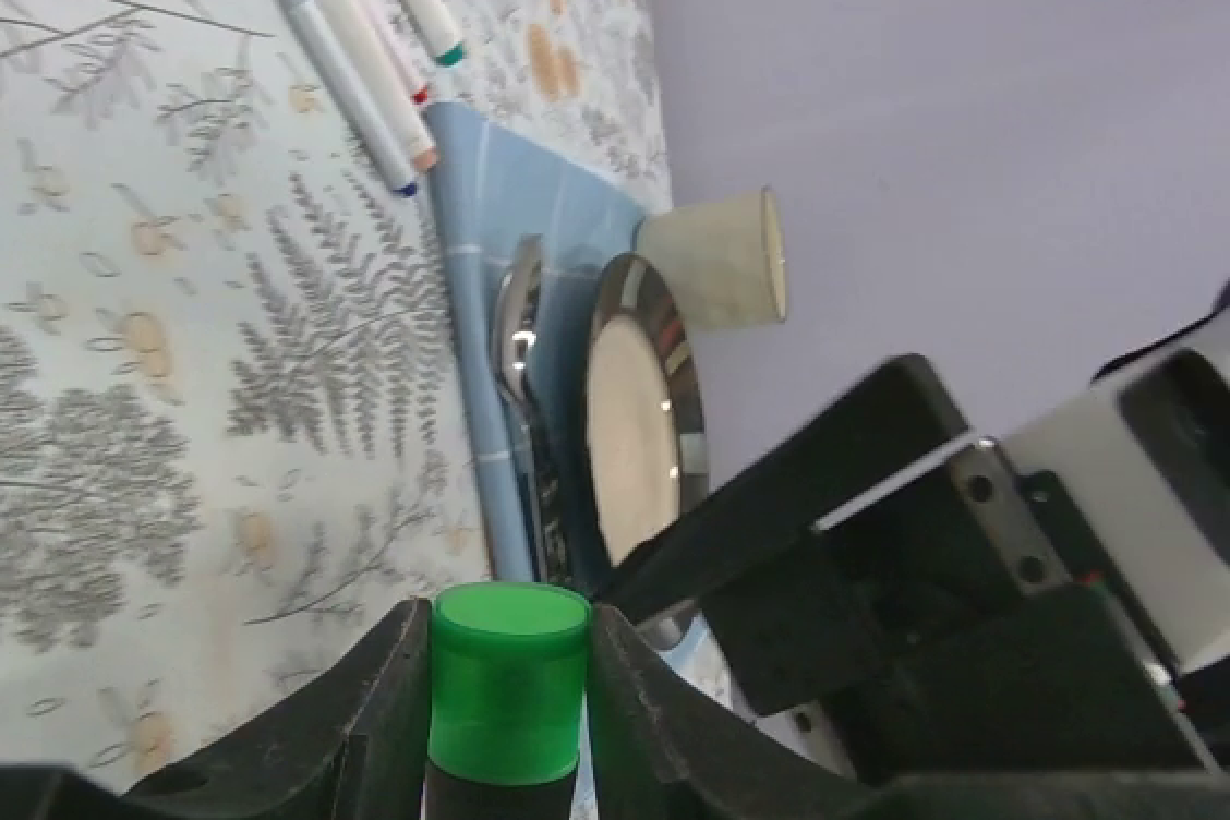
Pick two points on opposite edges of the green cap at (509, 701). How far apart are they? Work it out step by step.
Actual size ≈ 3.4 cm
Edges: (508, 784), (512, 583)
Size in the image = √((512 − 508)² + (784 − 583)²) = 201 px
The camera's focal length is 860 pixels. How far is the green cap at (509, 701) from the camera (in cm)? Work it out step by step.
Depth = focal length × actual size / size in the image = 860 × 3.4 / 201 = 14.5 cm
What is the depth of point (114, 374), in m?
0.199
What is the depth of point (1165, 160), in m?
0.581
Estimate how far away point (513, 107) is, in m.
0.413
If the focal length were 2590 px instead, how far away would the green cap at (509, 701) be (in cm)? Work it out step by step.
Depth = focal length × actual size / size in the image = 2590 × 3.4 / 201 = 43.8 cm
